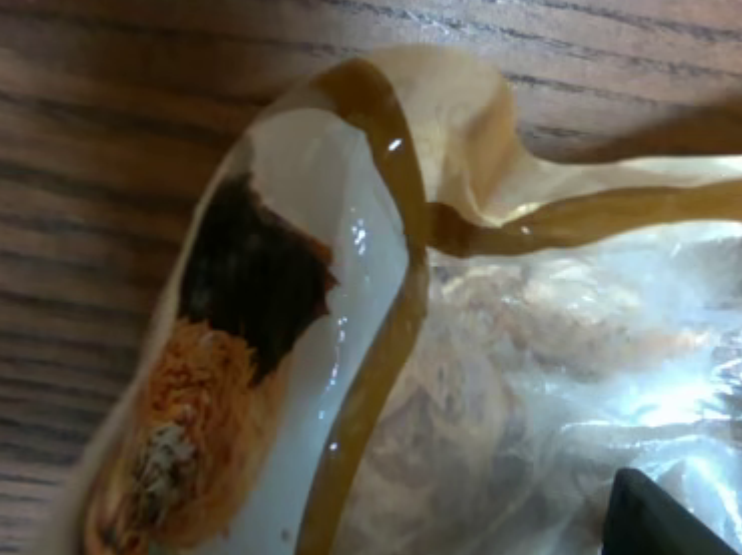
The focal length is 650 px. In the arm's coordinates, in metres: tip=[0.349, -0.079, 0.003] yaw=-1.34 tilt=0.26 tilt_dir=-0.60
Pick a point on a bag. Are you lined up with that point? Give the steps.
Bag: at (426, 375)
Going straight down, the gripper lands at: (397, 493)
Offset right in the image ≈ 0.005 m
Offset up in the image ≈ 0.017 m
Image right, in the arm's axes = (cos(yaw), sin(yaw)) = (cos(-1.34), sin(-1.34)) = (0.229, -0.973)
Image up, in the arm's axes = (-sin(yaw), cos(yaw)) = (0.973, 0.229)
Move = offset right × image right + offset up × image up = 0.005 × (0.229, -0.973) + 0.017 × (0.973, 0.229) = (0.018, -0.001) m
New position = tip + move = (0.349, -0.079) + (0.018, -0.001) = (0.367, -0.080) m
Length of the move = √(0.018² + (-0.001)²) = 0.018 m
Lined up (within 0.02 m)? 0.018 < 0.02, so yes
